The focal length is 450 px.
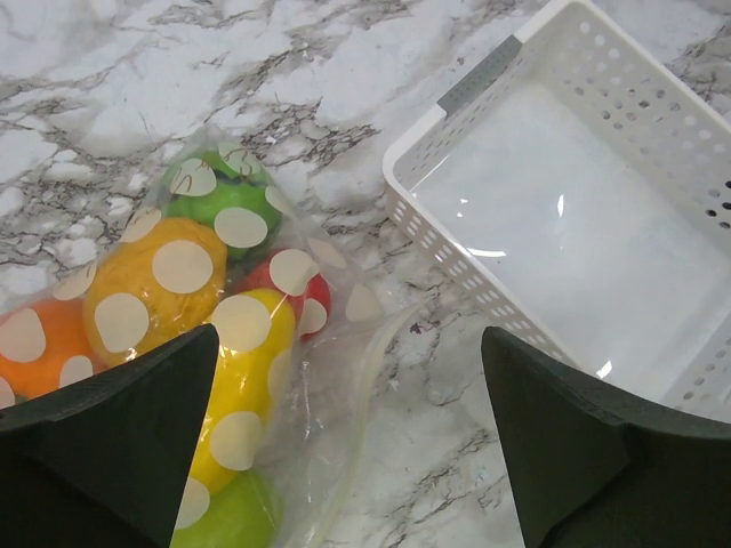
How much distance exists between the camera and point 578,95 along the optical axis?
0.38 m

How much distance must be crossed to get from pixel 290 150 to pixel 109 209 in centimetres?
15.2

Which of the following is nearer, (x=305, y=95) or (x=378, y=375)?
(x=378, y=375)

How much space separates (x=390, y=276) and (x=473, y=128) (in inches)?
5.93

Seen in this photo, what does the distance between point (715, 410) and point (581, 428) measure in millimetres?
310

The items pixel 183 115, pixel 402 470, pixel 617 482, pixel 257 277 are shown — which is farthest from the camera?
pixel 183 115

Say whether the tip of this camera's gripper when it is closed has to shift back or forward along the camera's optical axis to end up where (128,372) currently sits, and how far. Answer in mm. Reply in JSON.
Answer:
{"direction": "back", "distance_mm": 49}

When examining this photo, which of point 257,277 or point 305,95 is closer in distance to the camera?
point 257,277

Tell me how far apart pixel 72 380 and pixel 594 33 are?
0.41 metres

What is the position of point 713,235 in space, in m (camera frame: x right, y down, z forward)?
(0.297, -0.038, 0.382)

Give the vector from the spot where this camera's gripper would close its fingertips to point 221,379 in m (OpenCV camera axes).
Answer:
(-0.067, 0.031, 0.073)

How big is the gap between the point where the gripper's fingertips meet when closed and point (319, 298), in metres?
0.12

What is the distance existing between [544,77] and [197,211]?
322 millimetres

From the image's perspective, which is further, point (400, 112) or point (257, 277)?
point (400, 112)

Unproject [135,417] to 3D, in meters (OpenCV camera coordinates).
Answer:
(-0.051, 0.030, 0.096)

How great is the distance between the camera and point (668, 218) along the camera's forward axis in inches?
15.30

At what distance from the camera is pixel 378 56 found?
15.60 inches

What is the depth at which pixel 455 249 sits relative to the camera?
0.29m

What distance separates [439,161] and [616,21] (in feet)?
0.77

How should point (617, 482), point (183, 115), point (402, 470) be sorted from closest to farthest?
point (617, 482) → point (402, 470) → point (183, 115)

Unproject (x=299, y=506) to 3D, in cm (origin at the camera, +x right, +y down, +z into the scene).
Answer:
(-5.1, 16.5, 32.4)

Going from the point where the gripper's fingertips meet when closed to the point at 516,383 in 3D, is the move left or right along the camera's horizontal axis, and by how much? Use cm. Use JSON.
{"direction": "right", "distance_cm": 4.5}

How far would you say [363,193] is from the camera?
0.37 meters

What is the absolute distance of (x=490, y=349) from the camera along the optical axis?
5.49 inches

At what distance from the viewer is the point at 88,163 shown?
35.8 centimetres

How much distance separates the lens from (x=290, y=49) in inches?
15.38

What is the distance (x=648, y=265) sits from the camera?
379 millimetres
